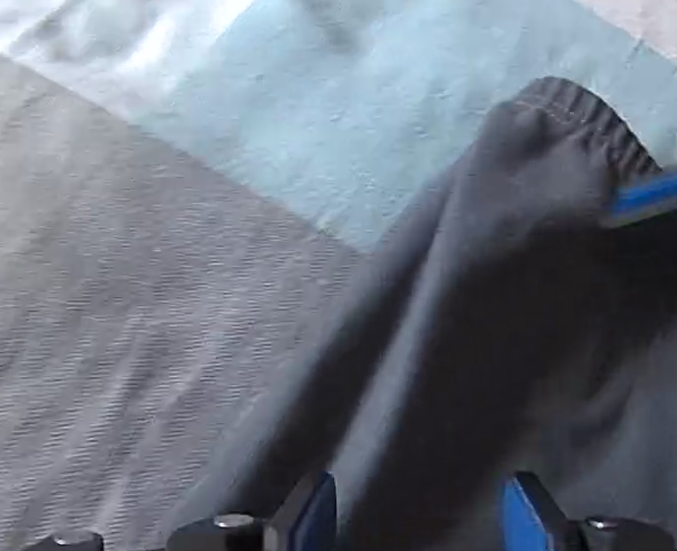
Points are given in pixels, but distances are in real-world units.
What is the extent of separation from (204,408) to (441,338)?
7.0 centimetres

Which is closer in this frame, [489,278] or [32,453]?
[32,453]

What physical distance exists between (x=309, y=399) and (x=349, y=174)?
0.091 metres

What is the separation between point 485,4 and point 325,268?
162mm

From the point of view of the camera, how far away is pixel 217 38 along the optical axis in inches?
10.78

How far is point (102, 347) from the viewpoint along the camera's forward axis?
206 millimetres

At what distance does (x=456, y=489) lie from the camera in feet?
0.623

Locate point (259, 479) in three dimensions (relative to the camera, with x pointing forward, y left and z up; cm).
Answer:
(18.0, 2.0, -5.1)

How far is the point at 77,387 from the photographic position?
7.83 inches

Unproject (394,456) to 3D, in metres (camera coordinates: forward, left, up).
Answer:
(0.188, -0.014, -0.047)

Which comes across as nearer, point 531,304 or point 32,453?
point 32,453

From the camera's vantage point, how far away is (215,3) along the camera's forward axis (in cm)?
28.4

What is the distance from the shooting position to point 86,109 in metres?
0.245

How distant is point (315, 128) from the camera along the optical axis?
0.260m

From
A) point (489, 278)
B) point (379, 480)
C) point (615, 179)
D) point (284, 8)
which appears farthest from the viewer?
point (284, 8)

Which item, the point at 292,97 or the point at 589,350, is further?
the point at 292,97

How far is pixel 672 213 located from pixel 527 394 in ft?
0.258

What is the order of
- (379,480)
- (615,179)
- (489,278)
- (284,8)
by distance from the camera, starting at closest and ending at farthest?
(379,480) < (489,278) < (615,179) < (284,8)

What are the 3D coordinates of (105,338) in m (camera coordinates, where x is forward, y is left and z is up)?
(0.207, 0.068, -0.018)

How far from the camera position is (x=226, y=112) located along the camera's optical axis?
0.257 m

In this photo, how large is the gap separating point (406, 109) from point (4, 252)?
0.501ft

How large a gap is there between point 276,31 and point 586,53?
0.460 ft

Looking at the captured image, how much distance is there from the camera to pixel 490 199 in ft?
0.753
